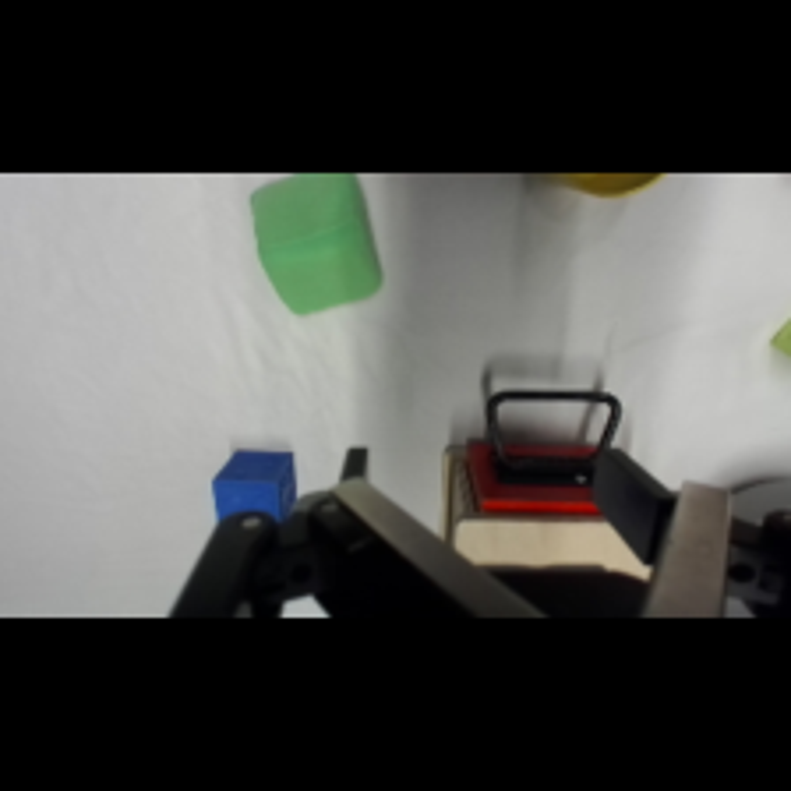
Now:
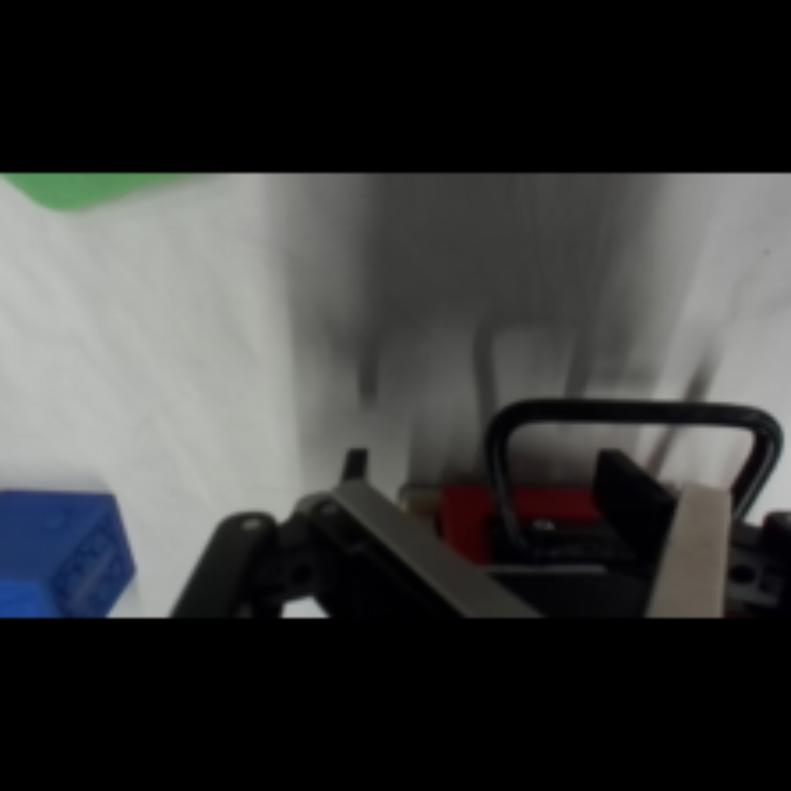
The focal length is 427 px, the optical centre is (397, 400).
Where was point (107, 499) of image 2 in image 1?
[290, 455]
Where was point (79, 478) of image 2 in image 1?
[277, 443]
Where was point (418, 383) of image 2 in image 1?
[453, 386]
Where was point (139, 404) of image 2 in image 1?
[314, 401]
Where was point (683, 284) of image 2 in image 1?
[579, 333]
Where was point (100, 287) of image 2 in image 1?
[306, 346]
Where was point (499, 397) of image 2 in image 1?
[492, 388]
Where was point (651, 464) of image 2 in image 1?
[582, 428]
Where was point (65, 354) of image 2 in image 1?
[283, 378]
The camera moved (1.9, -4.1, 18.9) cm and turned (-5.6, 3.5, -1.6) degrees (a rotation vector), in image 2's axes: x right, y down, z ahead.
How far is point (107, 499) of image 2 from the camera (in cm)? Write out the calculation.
Match in image 1: (290, 455)
Lens distortion: small
Without the rotation = (290, 455) rotated by (5.6, -3.5, 1.6) degrees = (262, 410)
Parallax in x = 262 - 107 = 155 px
Pixels from centre = 262 - 397 = -135 px
Depth = (focal length * move right - pixels from centre * move ahead) / parallax = (427 * 1.9 - (-135) * 18.9) / 155 = (811.3 - (-2551.5)) / 155 = 3362.8 / 155 = 21.7 cm
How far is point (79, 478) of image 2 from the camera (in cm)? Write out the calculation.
Match in image 1: (277, 443)
Lens distortion: small
Without the rotation = (277, 443) rotated by (5.6, -3.5, 1.6) degrees = (248, 398)
Parallax in x = 248 - 79 = 169 px
Pixels from centre = 248 - 397 = -149 px
Depth = (focal length * move right - pixels from centre * move ahead) / parallax = (427 * 1.9 - (-149) * 18.9) / 169 = (811.3 - (-2816.1)) / 169 = 3627.4 / 169 = 21.5 cm
